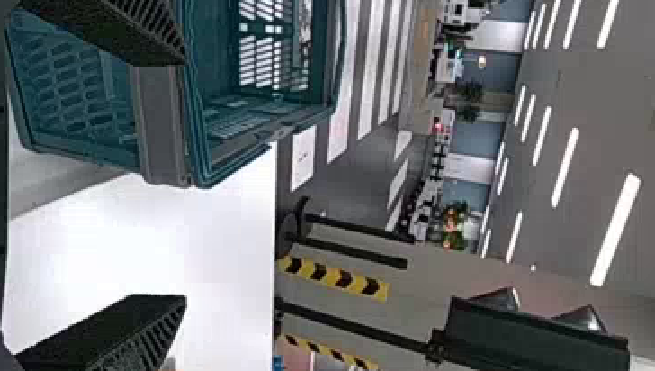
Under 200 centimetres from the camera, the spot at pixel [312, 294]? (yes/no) No.
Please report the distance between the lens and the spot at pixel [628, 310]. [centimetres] It's about 257.2 centimetres away.
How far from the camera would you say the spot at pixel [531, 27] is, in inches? 477.2 inches.
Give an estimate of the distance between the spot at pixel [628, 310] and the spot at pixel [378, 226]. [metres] Looks like 4.376 metres.
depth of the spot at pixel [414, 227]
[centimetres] Around 953.7 centimetres.
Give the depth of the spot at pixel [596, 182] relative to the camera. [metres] That's 4.514 metres.
